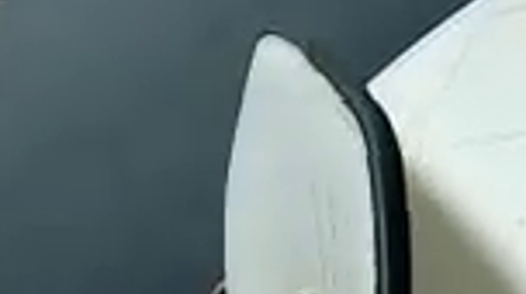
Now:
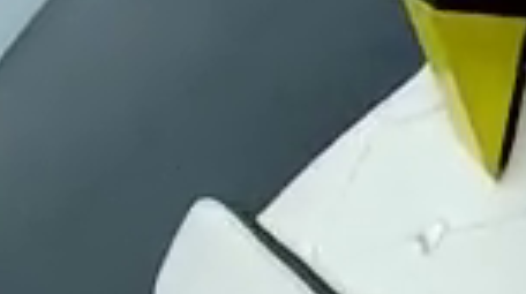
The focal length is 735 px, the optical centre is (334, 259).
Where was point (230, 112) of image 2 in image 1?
[289, 16]
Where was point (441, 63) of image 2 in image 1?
out of view
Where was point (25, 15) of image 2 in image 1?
out of view
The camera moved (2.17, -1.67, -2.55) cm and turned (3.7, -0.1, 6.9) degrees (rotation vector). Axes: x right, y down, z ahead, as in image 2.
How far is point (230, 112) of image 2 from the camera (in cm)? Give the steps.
Match in image 1: (289, 16)
Lens distortion: too large to triangulate
Estimated depth ≈ 39.7 cm
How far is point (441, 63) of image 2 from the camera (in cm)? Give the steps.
Match in image 1: out of view, so can't triangulate
Estimated depth ≈ 15.0 cm
